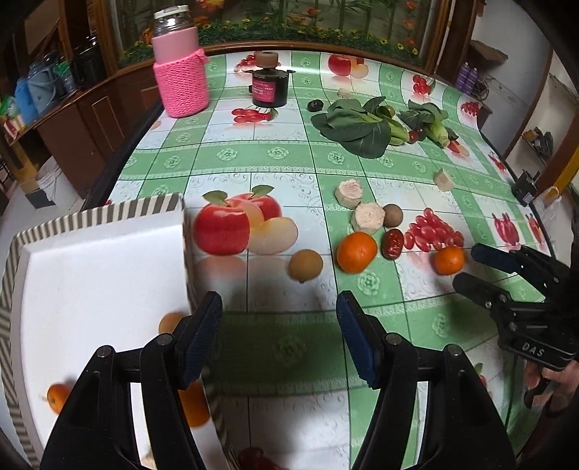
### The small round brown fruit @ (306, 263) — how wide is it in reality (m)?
~0.024 m

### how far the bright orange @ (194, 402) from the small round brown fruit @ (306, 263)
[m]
~0.117 m

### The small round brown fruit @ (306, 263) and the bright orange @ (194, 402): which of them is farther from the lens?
the small round brown fruit

